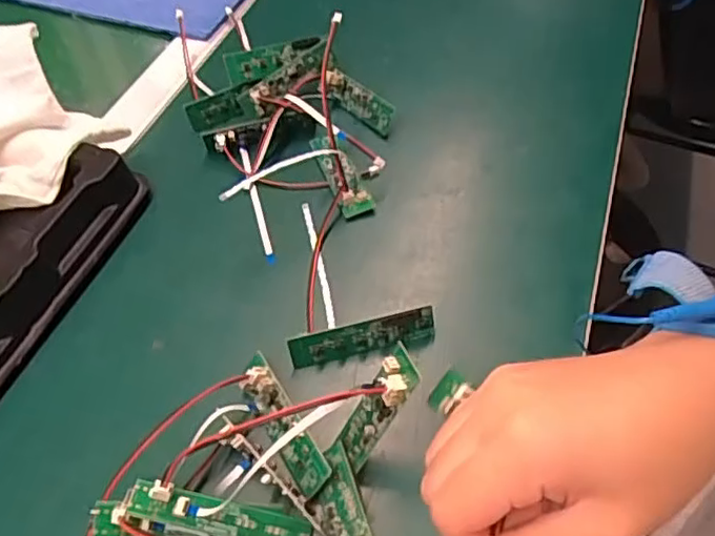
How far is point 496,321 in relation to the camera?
380 mm

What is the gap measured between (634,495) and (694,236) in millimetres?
1255

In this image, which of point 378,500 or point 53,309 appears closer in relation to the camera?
point 378,500

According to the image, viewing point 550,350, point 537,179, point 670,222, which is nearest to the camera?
point 550,350

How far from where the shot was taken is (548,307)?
14.96 inches

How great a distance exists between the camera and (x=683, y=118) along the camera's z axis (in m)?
0.878

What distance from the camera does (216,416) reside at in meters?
0.335

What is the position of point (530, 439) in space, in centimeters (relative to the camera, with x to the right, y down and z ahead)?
(5.3, 5.3, 19.7)

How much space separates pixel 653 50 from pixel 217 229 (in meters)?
0.684

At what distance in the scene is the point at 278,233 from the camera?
17.14 inches

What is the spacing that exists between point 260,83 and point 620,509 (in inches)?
16.07

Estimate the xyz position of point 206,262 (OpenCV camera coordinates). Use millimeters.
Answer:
(-97, -4, 429)

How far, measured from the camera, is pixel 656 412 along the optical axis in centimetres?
20.2

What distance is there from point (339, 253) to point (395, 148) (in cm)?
10.7

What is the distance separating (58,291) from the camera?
40.9cm

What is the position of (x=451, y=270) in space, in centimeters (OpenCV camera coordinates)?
(5.9, 0.2, 40.6)

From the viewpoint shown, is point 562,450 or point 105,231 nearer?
point 562,450

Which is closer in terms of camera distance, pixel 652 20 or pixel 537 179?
pixel 537 179

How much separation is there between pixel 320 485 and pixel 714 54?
77.1 cm

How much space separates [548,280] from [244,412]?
195 millimetres

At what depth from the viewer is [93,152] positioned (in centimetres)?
44.9

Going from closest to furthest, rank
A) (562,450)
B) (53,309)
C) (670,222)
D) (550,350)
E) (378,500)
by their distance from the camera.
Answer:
(562,450)
(378,500)
(550,350)
(53,309)
(670,222)

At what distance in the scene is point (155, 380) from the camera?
14.86 inches
